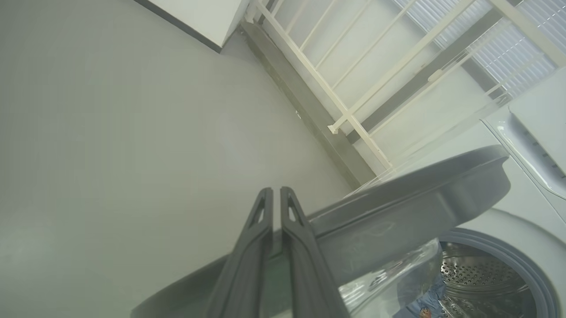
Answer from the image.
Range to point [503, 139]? 35.1 centimeters
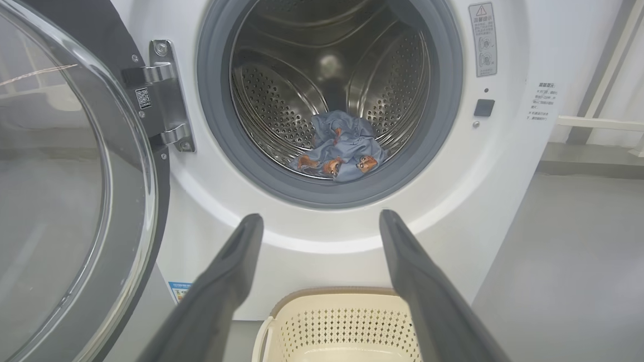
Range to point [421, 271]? 7.3 centimeters
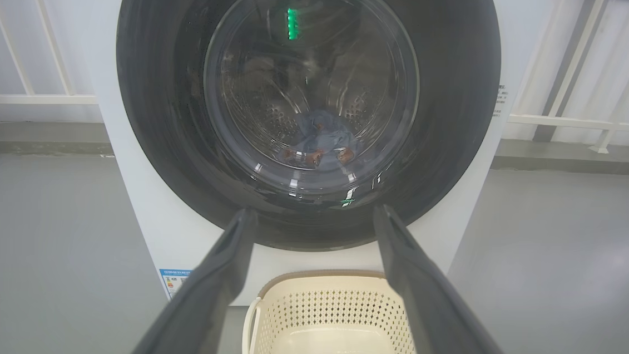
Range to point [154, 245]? 50.1 centimeters
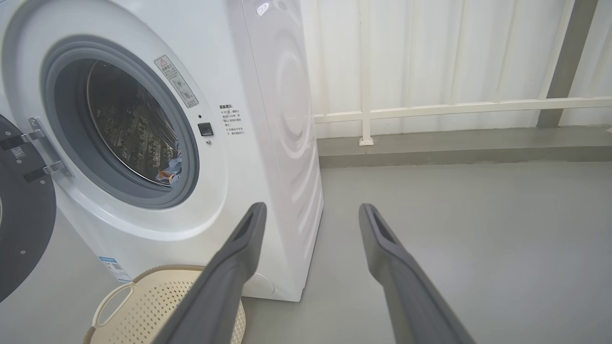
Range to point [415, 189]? 98.8 centimeters
